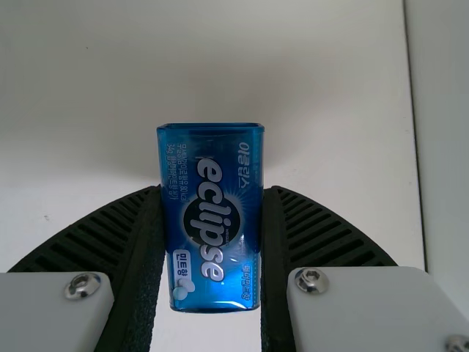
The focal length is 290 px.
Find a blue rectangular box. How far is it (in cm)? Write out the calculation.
Position in the image: (210, 161)
Opposite edges: (210, 123), (210, 312)
Apparent span = 312 - 123 = 189 px
True span ≈ 7.1 cm
Depth = focal length × true span / apparent span = 290 × 7.1 / 189 = 10.9 cm
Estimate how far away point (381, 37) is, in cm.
16.4
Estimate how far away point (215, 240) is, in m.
0.106
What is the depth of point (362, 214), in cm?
17.6
